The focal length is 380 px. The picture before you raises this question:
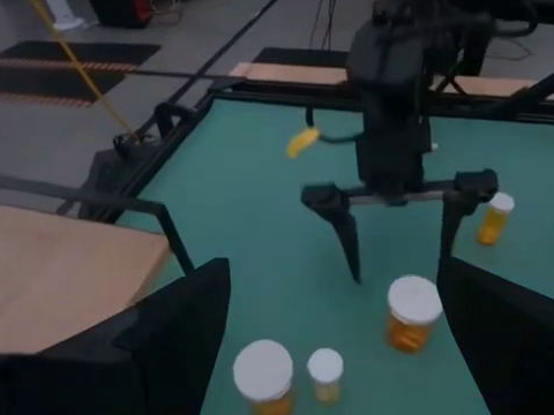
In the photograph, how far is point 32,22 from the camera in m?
4.141

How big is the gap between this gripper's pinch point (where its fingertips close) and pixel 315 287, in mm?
302

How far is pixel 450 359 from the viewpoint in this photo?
1.079 feet

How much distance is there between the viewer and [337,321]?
37.0 cm

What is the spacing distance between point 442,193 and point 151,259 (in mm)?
258

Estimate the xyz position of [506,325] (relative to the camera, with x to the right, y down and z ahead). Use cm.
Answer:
(4.7, 2.4, 7.3)

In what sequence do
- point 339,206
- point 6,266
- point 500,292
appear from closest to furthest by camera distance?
point 500,292 < point 6,266 < point 339,206

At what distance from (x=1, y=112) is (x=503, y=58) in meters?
3.462

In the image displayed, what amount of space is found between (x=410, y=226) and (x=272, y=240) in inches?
6.63

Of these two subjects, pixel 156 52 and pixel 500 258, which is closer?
pixel 500 258

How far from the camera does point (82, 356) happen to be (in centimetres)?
5.8

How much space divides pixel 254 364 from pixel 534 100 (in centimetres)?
56.0

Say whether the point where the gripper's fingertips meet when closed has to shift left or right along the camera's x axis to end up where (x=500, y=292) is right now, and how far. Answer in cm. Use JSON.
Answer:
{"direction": "right", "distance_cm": 3.1}

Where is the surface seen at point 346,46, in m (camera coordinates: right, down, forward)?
(0.558, -1.277, 2.941)

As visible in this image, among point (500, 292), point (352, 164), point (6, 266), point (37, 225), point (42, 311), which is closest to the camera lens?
point (500, 292)

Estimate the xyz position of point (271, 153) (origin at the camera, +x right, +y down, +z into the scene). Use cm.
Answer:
(-0.7, -8.3, 58.3)

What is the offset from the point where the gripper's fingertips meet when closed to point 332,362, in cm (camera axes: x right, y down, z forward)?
(2.6, 9.9, 17.4)

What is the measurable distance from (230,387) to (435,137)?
0.453m

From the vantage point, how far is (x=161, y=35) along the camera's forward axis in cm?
355.9

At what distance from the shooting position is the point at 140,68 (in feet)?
9.948

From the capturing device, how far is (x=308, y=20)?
3.438m

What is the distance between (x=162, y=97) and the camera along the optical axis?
8.628 ft

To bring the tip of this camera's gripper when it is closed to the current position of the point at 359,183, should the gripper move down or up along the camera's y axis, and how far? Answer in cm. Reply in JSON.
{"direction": "up", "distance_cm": 5.3}

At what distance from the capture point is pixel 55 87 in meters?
2.926

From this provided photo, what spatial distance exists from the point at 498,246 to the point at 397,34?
26.9cm
